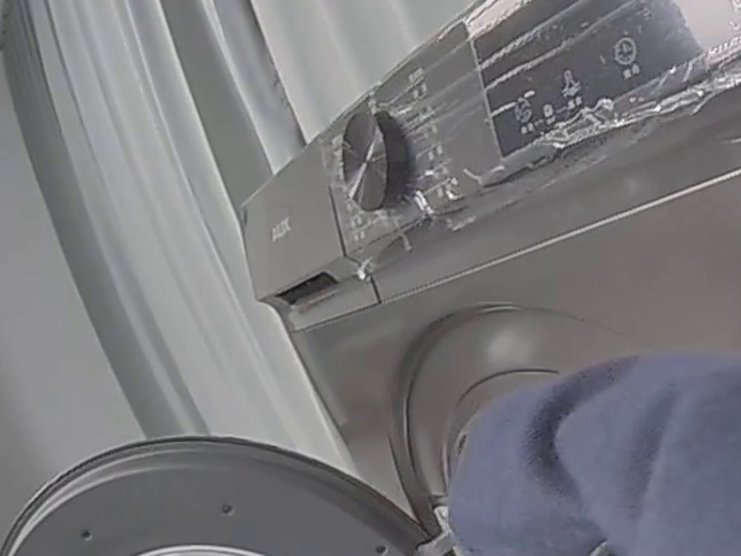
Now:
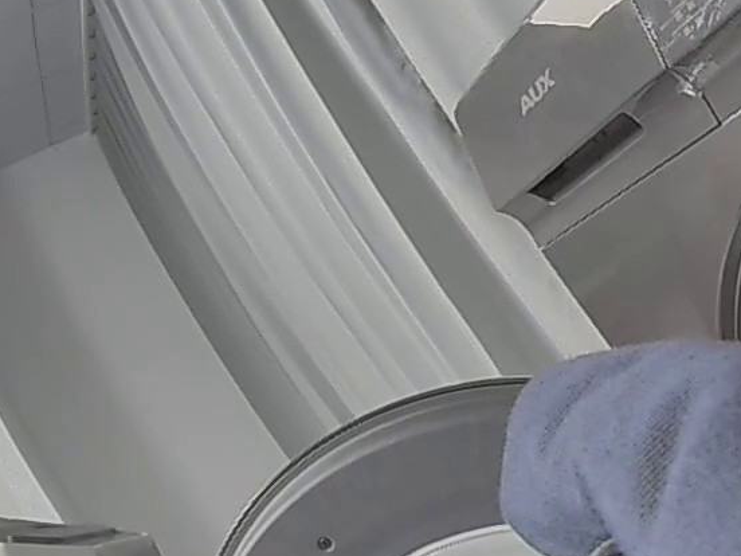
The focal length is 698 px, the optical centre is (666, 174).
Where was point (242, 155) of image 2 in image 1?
[124, 125]
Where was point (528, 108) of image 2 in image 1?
[275, 238]
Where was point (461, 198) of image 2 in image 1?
hidden
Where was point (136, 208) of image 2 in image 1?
[26, 136]
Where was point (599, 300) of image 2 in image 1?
[323, 386]
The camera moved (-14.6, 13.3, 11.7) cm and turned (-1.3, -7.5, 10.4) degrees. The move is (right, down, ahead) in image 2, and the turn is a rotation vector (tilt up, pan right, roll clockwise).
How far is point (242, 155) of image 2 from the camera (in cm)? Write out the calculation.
Match in image 1: (124, 125)
Lens distortion: too large to triangulate
Estimated depth ≈ 173.7 cm
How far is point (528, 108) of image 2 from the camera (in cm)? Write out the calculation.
Match in image 1: (275, 238)
Lens distortion: too large to triangulate
Estimated depth ≈ 44.3 cm
